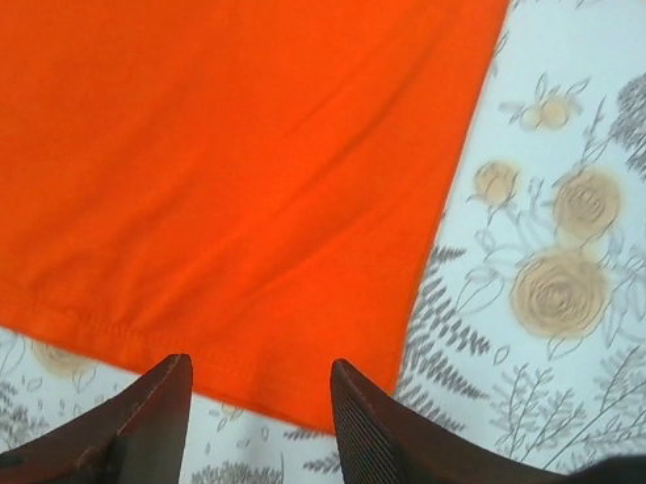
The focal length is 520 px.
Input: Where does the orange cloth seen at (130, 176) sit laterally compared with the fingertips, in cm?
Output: Left: 6.4 cm.
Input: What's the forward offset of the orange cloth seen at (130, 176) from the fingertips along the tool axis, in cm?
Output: 12.9 cm.
